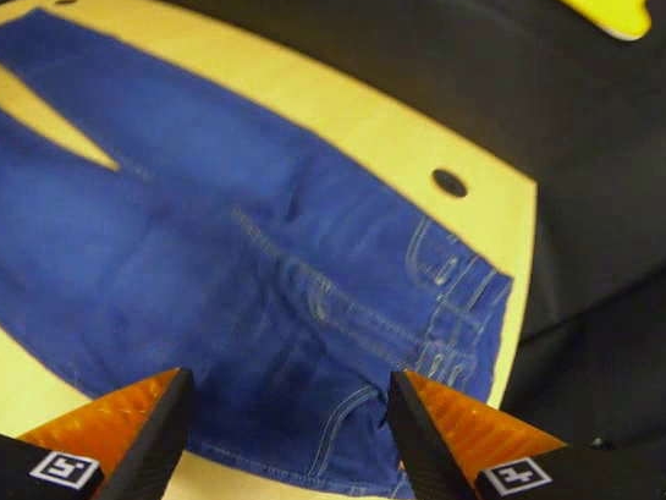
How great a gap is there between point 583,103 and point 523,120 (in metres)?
0.100

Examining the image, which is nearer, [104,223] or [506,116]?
[104,223]

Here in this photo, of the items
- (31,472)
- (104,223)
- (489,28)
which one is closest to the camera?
(31,472)

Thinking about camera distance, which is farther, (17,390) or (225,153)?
(225,153)

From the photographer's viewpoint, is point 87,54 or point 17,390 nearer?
point 17,390

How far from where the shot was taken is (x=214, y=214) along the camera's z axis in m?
0.326

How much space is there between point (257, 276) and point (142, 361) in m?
0.115

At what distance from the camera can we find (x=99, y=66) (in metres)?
0.393

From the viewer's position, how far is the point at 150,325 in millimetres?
248

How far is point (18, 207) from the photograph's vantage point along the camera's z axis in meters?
0.251

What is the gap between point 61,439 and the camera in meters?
0.076

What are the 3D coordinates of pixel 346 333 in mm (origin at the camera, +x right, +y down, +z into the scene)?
(11, 72, 294)

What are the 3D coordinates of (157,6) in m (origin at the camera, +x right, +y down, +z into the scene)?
(-0.320, -0.519, 0.549)

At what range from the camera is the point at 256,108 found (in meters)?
0.440

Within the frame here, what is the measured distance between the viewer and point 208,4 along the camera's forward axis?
51.6 centimetres

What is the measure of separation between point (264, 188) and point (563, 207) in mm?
482

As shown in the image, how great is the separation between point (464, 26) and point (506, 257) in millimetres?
324

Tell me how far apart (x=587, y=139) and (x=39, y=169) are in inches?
25.95

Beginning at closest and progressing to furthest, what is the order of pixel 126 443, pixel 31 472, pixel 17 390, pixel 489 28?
pixel 31 472
pixel 126 443
pixel 17 390
pixel 489 28

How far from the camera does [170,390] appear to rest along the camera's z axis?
121 mm

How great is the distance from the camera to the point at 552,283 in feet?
2.025

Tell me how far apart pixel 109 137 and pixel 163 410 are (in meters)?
0.348

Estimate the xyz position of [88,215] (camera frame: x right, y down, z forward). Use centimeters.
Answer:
(-19.8, -2.8, 27.3)
